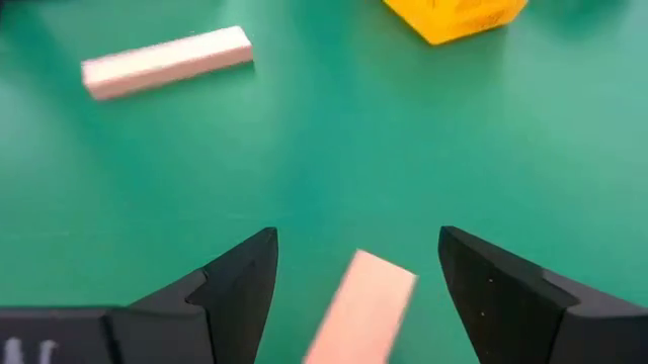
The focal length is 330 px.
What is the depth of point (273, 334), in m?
0.156
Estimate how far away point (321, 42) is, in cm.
28.2
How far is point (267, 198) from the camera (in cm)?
19.9
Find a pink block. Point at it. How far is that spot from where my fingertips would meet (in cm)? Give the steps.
Where the fingertips would meet: pixel (357, 240), depth ≈ 10.9 cm
Pink block: pixel (360, 309), depth ≈ 16.2 cm
Forward = object depth - fingertip depth = 16.2 - 10.9 = 5.3 cm
Right of the fingertips ≈ 0.7 cm
Down from the fingertips ≈ 4.4 cm
Distance = √(forward² + right² + down²) = √(5.3² + 0.7² + 4.4²) = 6.9 cm
